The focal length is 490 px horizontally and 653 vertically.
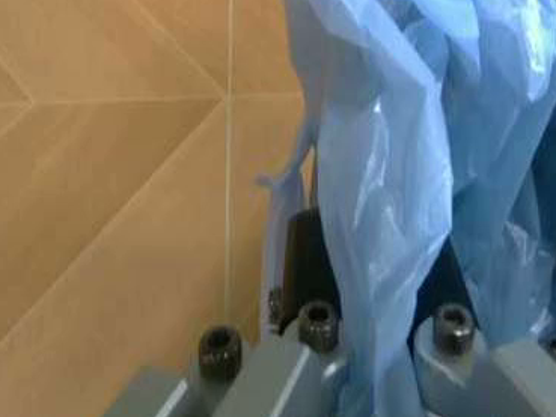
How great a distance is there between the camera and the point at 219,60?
0.55 metres

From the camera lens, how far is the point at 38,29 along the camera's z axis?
56.8 centimetres

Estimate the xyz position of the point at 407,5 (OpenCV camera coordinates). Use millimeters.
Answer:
(23, -26, 83)

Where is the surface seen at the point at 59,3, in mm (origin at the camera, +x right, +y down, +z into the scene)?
(-250, -177, 580)

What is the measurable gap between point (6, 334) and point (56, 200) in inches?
4.03

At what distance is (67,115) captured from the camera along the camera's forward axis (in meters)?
0.53

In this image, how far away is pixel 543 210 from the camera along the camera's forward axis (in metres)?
0.24

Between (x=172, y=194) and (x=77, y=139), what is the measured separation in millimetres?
113

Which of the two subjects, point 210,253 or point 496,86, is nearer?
point 496,86

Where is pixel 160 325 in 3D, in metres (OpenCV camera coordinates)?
(-0.104, 0.079, 0.450)

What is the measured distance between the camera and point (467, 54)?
96 mm

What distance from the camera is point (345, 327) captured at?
9.7 cm

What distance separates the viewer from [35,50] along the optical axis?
0.56 metres

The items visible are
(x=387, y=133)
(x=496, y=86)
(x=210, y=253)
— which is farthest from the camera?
(x=210, y=253)

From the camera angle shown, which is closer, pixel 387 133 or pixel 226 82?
pixel 387 133

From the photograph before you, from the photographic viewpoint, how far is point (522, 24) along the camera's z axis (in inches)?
3.82

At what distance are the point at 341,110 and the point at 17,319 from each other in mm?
453

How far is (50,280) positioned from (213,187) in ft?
0.53

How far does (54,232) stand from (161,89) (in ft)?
0.50

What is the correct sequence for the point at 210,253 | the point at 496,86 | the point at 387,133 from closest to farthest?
1. the point at 387,133
2. the point at 496,86
3. the point at 210,253

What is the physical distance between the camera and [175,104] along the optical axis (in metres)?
0.53

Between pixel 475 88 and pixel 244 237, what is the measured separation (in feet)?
1.25

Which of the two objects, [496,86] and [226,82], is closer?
[496,86]
